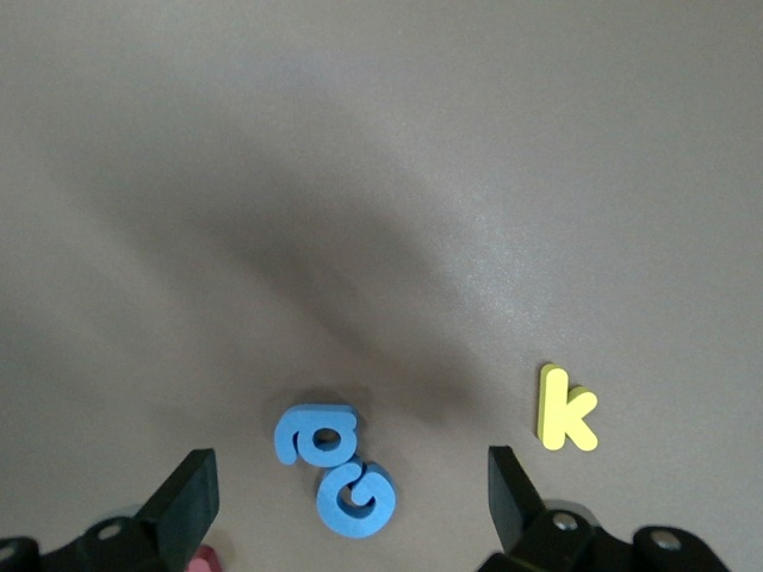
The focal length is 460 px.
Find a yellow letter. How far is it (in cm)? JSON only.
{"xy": [563, 411], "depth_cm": 18.1}
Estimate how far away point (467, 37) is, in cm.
17.1
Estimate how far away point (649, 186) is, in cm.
17.6
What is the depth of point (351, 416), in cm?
18.2
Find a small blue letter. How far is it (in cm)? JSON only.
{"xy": [298, 428], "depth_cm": 18.2}
